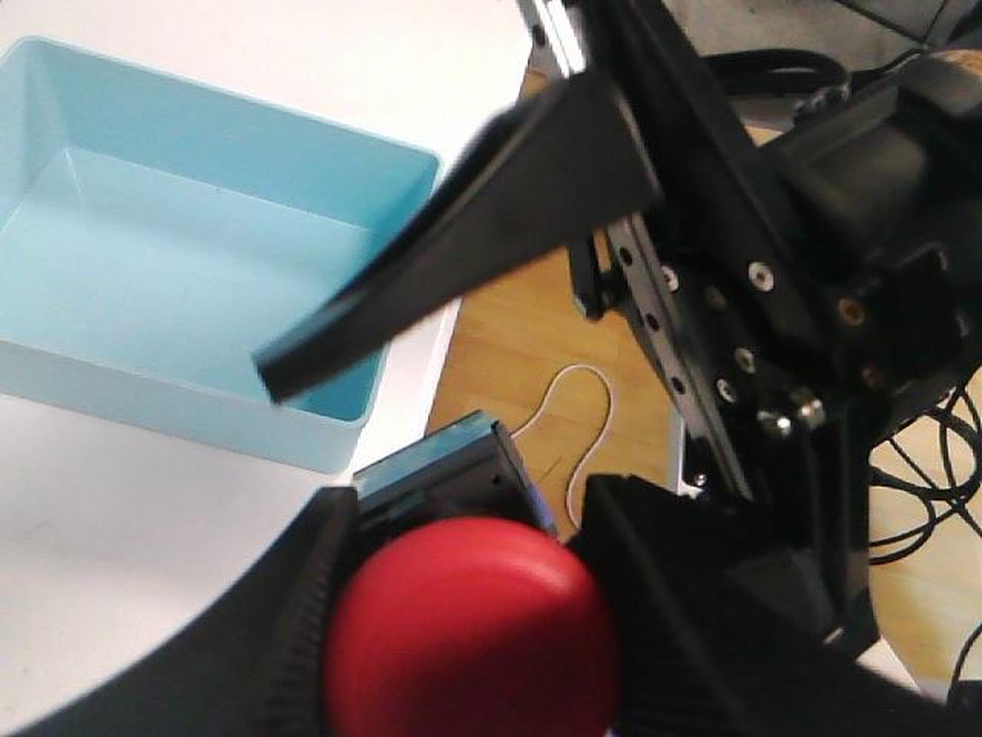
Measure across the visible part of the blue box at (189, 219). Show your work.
Actual size ≈ 24.9 cm
Edges: (133, 424), (225, 94)
Size in pixels = sqrt((225 - 133)^2 + (424 - 94)^2) = 343 px
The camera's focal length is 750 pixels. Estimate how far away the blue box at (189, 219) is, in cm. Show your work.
Distance = focal length * actual size / size in pixels = 750 * 24.9 / 343 = 54.4 cm
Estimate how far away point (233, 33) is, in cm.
73.0
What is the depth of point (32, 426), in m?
0.50
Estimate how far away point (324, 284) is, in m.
0.60
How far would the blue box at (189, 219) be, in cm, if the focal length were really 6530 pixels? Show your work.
Distance = focal length * actual size / size in pixels = 6530 * 24.9 / 343 = 474.0 cm
